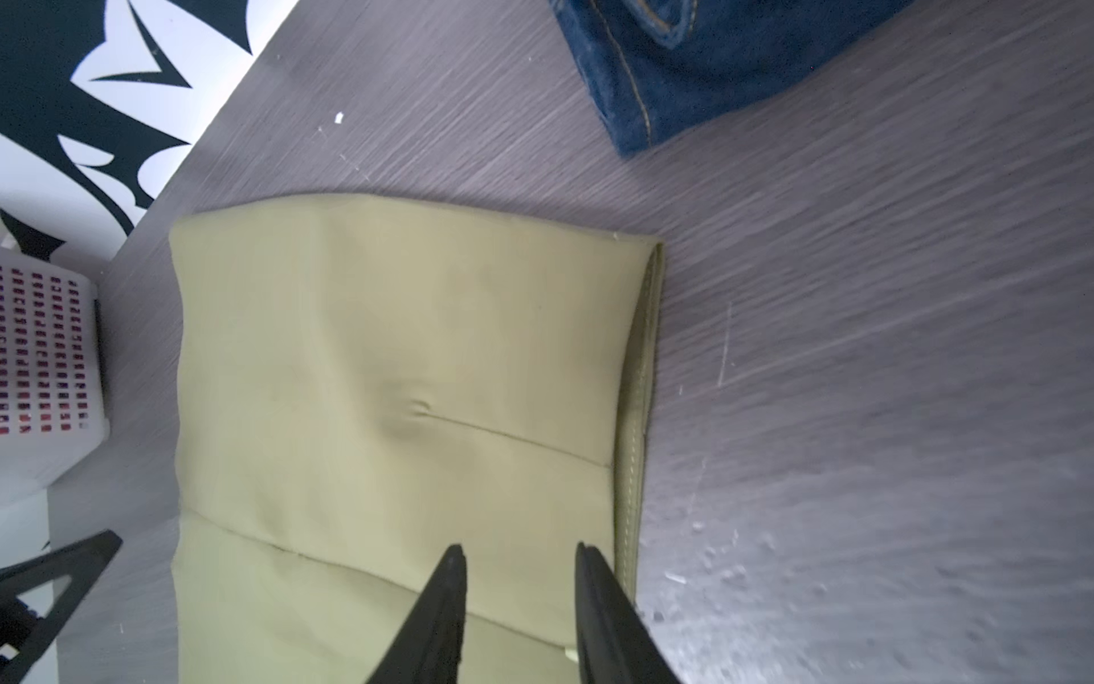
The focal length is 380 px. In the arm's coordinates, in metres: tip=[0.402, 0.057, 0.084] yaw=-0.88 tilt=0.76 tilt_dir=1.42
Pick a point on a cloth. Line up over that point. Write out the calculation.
Cloth: at (416, 364)
Going straight down, the gripper lands at: (610, 492)
Gap right in the picture ~ -0.100 m
Gap up in the picture ~ 0.049 m
Picture right, in the arm's axes = (cos(yaw), sin(yaw)) = (cos(-0.88), sin(-0.88)) = (0.637, -0.771)
Picture up, in the arm's axes = (-sin(yaw), cos(yaw)) = (0.771, 0.637)
Move = gap right * picture right + gap up * picture up = -0.100 * (0.637, -0.771) + 0.049 * (0.771, 0.637) = (-0.026, 0.108) m
Target = tip + move = (0.402, 0.057) + (-0.026, 0.108) = (0.376, 0.165) m
Distance to move = sqrt((-0.026)**2 + 0.108**2) = 0.111 m
Lined up before moving (within 0.02 m)? 0.111 >= 0.02, so no
